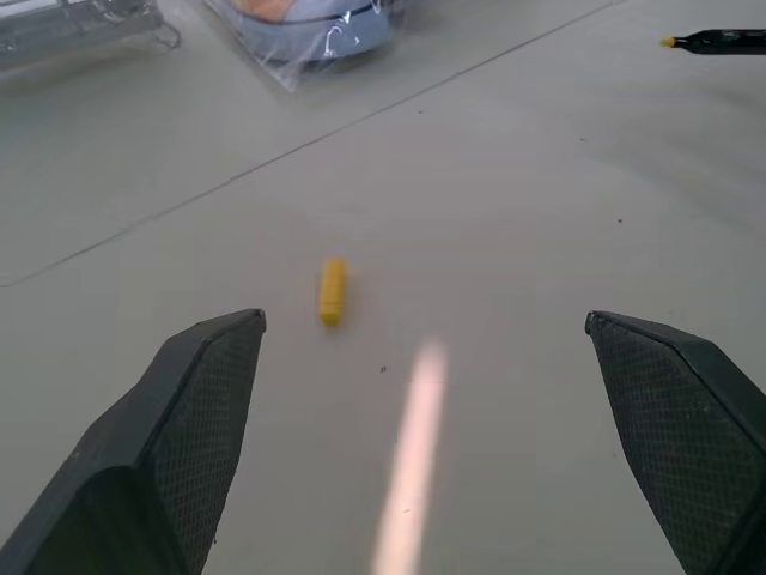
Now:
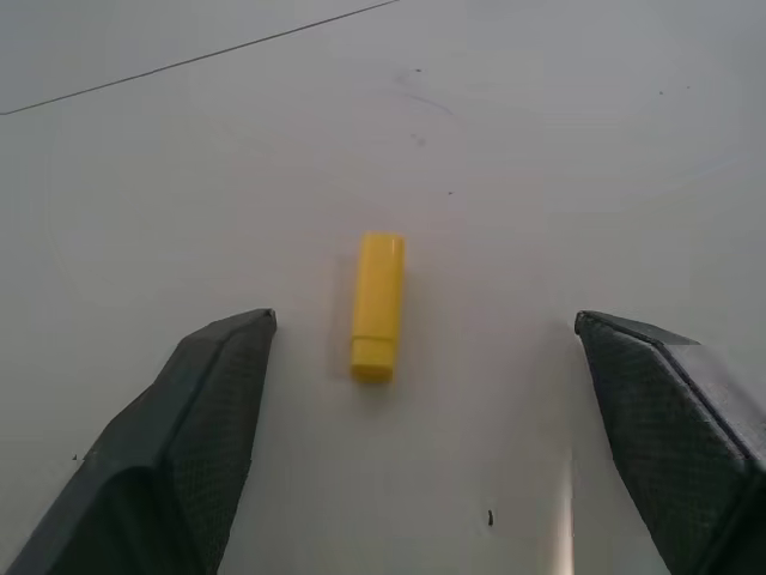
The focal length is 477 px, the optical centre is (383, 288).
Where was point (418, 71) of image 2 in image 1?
[360, 172]
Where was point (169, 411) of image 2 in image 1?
on the gripper
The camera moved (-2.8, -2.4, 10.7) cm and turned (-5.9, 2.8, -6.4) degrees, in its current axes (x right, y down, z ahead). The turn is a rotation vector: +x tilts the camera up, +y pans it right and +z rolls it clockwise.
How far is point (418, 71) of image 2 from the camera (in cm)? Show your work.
Same point in image 1: (360, 172)
Lens distortion: small
Corrected for the turn = (360, 172) rotated by (5.9, -2.8, 6.4) degrees = (352, 115)
Parallax in x = 352 - 418 = -66 px
Pixels from centre = 352 - 383 = -31 px
Depth = (focal length * move right - pixels from centre * move ahead) / parallax = (477 * (-2.8) - (-31) * 10.7) / (-66) = (-1335.6 - (-331.7)) / (-66) = -1003.9 / (-66) = 15.2 cm
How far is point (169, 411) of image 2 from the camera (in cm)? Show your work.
Same point in image 1: it moves with the camera, so can't triangulate
Depth by eye ≈ 6.2 cm
